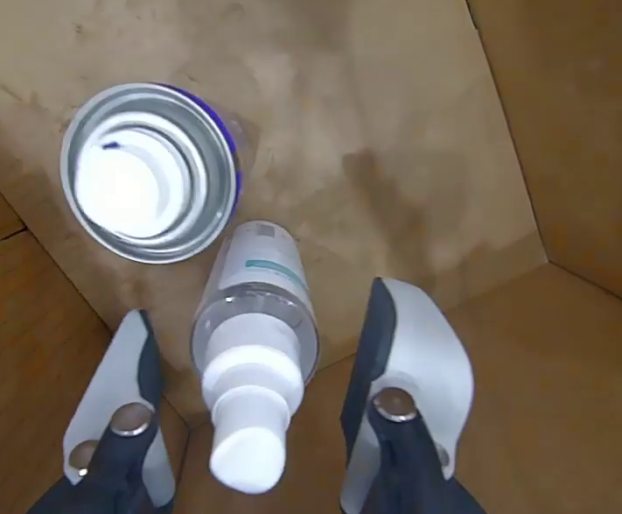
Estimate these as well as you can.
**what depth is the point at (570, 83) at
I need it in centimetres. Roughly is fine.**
15

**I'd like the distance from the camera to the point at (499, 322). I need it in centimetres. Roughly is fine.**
21

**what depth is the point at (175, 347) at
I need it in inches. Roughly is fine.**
9

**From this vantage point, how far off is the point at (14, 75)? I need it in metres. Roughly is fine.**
0.18

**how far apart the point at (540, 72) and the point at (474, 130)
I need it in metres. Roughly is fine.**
0.05

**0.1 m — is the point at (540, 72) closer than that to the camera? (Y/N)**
N

